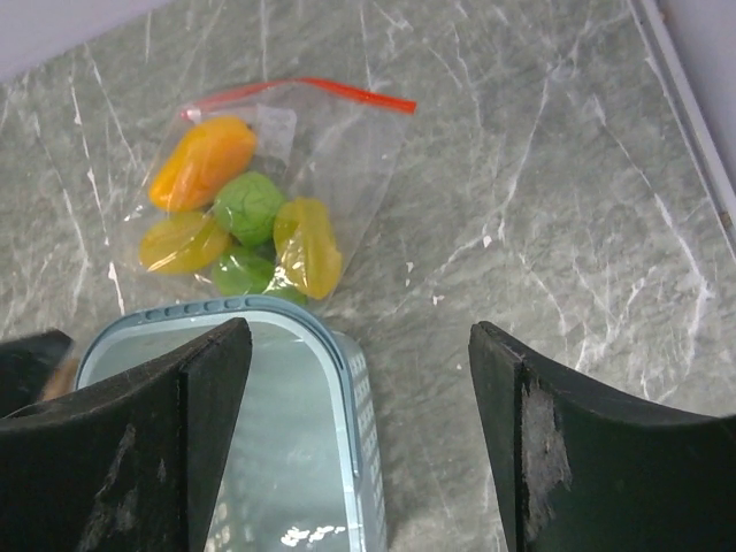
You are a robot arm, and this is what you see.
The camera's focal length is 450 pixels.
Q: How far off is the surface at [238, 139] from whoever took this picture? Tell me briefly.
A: Somewhere near 448 mm.
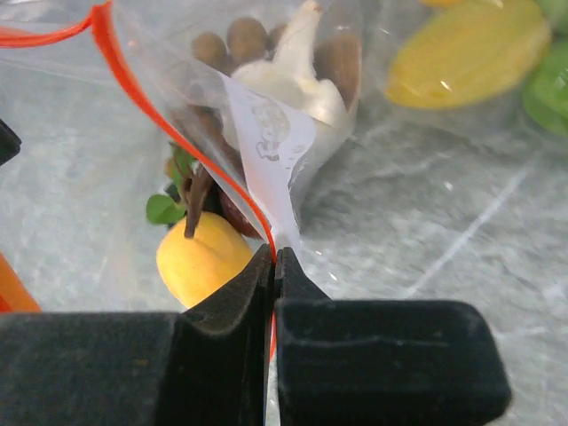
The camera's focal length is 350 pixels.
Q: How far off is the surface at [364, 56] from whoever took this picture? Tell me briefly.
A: Somewhere near 278 mm.
